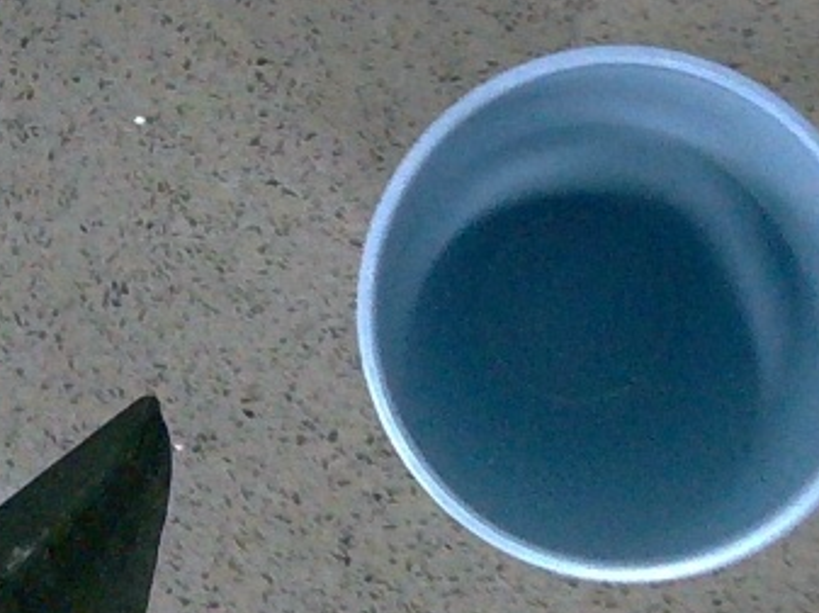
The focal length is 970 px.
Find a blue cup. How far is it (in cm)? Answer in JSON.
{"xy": [623, 305], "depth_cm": 24.4}
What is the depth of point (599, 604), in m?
0.235
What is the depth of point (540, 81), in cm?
14.9
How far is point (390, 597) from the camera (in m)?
0.237
